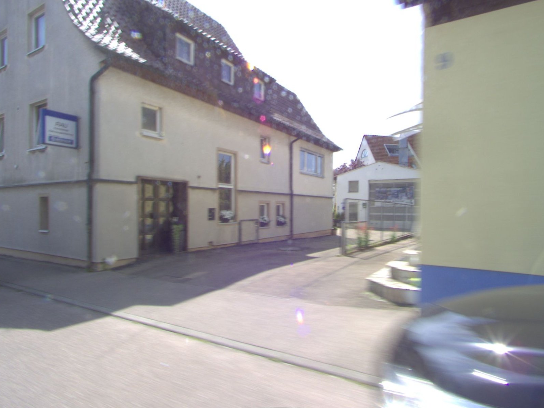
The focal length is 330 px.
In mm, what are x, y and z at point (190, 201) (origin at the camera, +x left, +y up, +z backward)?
(2530, 87, -10436)

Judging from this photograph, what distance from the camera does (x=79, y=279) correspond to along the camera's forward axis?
732 centimetres

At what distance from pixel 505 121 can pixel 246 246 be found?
31.6 feet

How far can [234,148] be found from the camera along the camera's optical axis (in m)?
12.3

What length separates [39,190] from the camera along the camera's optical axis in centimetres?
963

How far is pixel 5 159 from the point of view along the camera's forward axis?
11.2 metres

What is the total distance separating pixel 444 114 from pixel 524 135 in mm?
881

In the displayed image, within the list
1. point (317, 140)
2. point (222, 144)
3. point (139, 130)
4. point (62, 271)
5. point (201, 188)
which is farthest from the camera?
point (317, 140)

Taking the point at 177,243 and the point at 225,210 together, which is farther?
the point at 225,210

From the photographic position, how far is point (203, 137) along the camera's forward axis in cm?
1100

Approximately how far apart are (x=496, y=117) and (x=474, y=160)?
52 centimetres

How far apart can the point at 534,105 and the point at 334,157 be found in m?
16.6

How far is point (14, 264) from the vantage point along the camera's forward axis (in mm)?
9436

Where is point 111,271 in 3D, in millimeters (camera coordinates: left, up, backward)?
(3836, -1562, -8042)

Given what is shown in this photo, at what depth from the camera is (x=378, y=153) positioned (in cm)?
5006

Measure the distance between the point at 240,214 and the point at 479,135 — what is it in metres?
9.41

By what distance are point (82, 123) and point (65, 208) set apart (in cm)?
217

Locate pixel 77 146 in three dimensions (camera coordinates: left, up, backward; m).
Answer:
(4.86, 1.38, -8.46)

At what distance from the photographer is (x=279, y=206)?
15375mm

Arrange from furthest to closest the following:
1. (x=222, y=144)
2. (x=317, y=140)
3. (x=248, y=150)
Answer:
(x=317, y=140)
(x=248, y=150)
(x=222, y=144)

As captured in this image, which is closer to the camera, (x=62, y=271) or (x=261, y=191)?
(x=62, y=271)

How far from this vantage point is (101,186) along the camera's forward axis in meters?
8.11

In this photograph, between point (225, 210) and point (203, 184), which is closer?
point (203, 184)
